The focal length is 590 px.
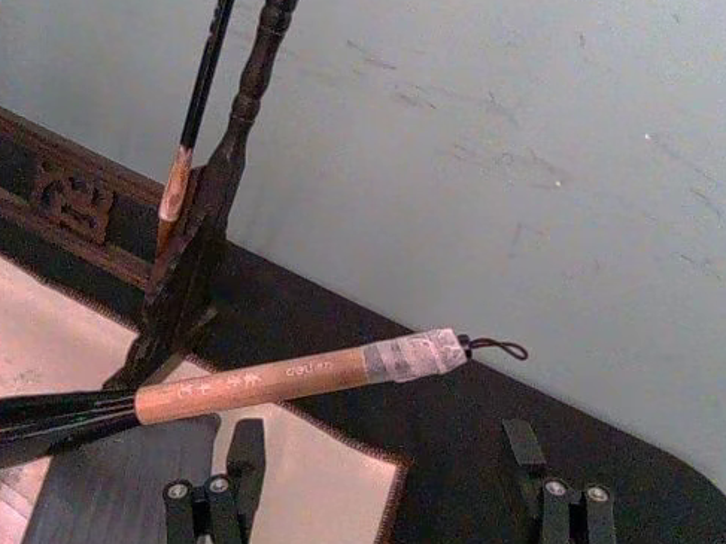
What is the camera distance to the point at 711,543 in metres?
0.391

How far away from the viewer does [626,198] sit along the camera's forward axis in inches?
15.98

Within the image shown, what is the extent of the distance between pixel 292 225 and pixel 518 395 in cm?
22.1

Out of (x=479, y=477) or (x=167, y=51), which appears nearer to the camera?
(x=479, y=477)

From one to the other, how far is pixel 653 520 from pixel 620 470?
0.040 meters

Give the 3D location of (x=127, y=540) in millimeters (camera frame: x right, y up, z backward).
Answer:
(-82, -93, -204)

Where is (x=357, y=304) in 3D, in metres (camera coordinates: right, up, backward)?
(-0.005, -0.026, -0.482)

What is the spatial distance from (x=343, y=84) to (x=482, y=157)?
11.4 cm

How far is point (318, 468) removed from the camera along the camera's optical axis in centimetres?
31.9

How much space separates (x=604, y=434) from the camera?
0.450 meters

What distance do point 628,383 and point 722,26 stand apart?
0.851 ft

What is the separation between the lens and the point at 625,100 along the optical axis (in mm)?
383

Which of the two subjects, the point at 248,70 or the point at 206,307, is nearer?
the point at 248,70

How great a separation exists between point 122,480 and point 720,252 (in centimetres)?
39.4

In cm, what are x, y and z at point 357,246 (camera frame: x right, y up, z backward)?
(-0.5, 2.1, -47.1)

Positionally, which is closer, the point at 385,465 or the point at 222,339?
the point at 385,465

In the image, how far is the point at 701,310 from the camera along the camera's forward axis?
42.2cm

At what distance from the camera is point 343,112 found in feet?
1.422

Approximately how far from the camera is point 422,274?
0.467 m

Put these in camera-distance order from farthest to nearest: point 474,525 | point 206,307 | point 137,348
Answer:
point 206,307 > point 474,525 > point 137,348

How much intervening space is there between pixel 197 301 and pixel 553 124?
0.263 m

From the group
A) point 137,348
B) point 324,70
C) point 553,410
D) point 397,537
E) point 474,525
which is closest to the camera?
point 137,348

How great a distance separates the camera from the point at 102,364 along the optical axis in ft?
1.065
